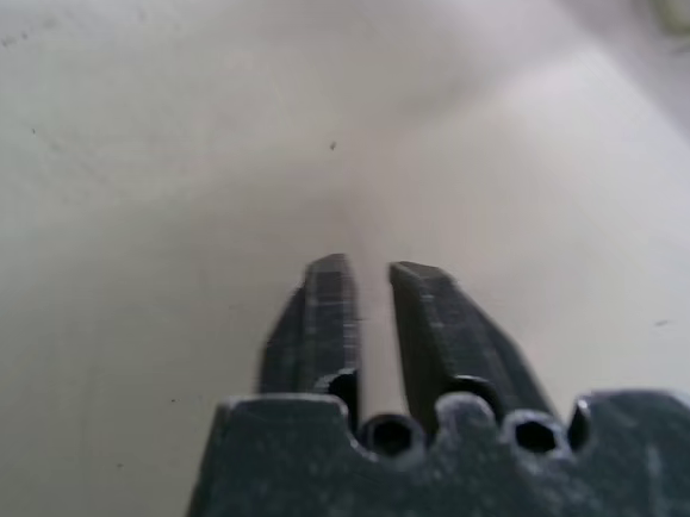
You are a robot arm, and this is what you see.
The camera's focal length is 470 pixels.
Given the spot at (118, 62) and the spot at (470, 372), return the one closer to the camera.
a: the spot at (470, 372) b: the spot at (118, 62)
a
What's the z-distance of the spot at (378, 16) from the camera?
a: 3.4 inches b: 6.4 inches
b
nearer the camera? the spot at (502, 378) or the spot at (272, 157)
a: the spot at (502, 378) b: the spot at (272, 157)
a
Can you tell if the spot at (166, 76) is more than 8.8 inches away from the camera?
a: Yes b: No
b
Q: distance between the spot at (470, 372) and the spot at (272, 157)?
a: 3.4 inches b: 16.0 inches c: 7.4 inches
a
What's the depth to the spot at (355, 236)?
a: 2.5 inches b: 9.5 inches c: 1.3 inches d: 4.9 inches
d
